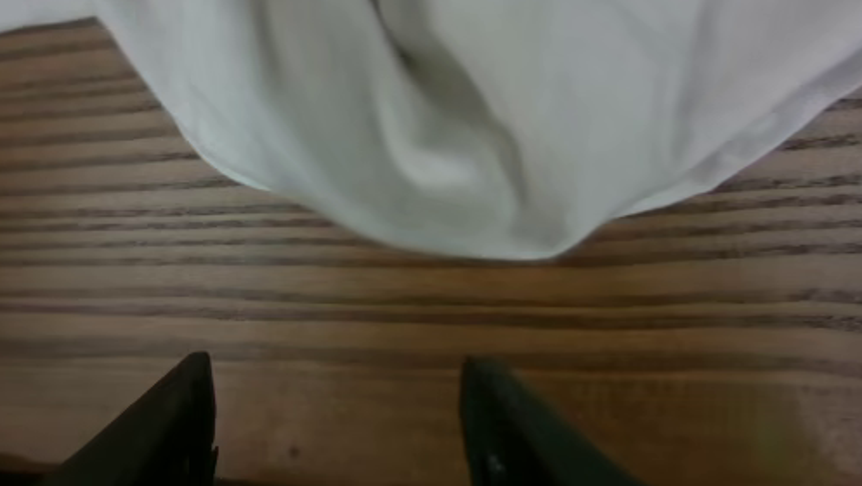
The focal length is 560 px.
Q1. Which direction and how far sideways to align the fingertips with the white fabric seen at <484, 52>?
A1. 0.03 metres to the right.

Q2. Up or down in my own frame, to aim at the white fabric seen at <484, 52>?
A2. Up.

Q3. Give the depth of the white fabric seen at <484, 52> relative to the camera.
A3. About 0.12 metres.

